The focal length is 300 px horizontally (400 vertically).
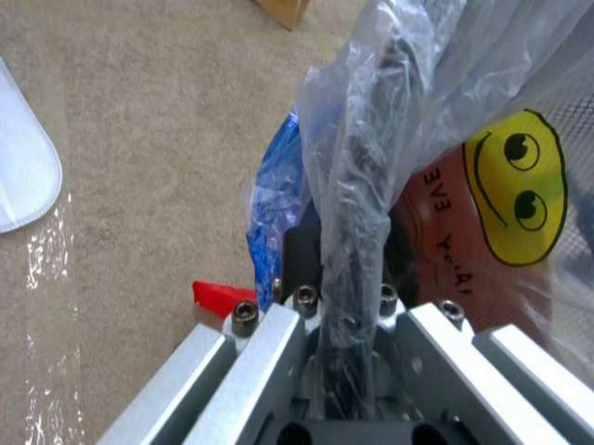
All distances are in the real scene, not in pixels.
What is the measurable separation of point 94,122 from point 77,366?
0.254 meters

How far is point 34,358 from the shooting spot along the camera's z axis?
293mm

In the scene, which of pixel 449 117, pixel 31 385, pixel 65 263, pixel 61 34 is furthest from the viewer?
pixel 61 34

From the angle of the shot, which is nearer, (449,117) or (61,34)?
(449,117)

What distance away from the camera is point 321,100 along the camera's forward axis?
0.122m

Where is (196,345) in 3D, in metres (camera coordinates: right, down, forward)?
(-0.027, 0.025, 0.080)

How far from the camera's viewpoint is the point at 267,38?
664mm

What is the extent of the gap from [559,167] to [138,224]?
41.2 cm

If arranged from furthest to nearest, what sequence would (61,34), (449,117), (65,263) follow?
(61,34)
(65,263)
(449,117)

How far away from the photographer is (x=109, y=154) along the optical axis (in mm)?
411

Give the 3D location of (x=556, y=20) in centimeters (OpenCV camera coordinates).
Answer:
(10.0, -5.8, 11.7)

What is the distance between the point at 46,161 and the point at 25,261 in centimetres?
10.2

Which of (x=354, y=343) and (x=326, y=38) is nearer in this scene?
(x=354, y=343)

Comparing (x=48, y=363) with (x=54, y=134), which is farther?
(x=54, y=134)

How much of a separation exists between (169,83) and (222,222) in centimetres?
21.5

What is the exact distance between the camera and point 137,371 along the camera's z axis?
320mm

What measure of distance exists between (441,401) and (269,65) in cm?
62.5

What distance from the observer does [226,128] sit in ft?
1.681

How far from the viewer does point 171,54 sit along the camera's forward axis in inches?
21.03

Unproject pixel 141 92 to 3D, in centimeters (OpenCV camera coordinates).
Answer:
(-24.6, -15.1, 47.4)

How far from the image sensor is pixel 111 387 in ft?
1.004

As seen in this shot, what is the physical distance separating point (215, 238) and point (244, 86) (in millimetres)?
258

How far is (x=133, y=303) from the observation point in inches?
13.63
